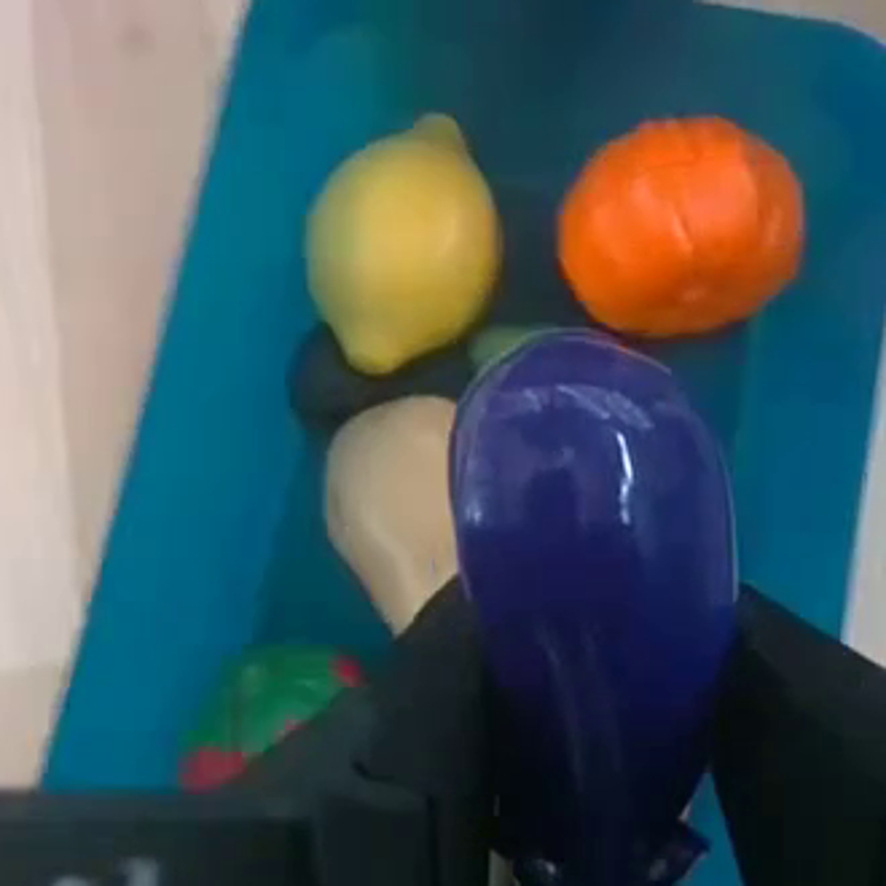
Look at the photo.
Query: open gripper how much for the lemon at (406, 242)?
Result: approximately 4.5 cm
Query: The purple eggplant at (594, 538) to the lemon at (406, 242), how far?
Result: approximately 12.2 cm
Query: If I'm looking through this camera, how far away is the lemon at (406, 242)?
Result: approximately 18.2 cm
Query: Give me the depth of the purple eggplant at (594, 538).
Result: approximately 7.7 cm
